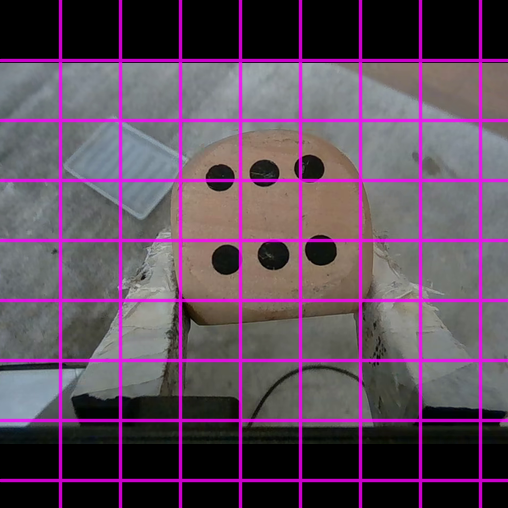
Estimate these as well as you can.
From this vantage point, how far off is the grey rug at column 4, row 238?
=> The depth is 75.8 cm.
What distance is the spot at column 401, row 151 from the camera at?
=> I'd say 78.4 cm.
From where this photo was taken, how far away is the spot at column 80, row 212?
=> Depth: 77.1 cm.
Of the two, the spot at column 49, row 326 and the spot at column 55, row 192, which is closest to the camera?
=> That's the spot at column 49, row 326.
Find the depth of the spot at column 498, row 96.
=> Approximately 83.6 cm.
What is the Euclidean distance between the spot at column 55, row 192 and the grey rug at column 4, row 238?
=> It's about 15.5 cm.
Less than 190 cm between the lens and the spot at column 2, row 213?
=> yep
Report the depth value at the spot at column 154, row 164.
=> It's roughly 80.5 cm from the lens.
